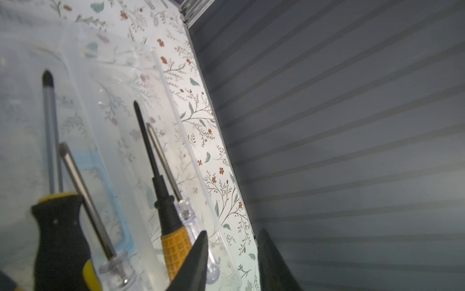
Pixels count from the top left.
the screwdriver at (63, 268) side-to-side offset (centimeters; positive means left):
7.8
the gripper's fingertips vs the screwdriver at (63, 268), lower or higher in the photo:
higher
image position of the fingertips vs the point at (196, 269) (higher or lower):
higher
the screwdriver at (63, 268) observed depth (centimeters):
7.5
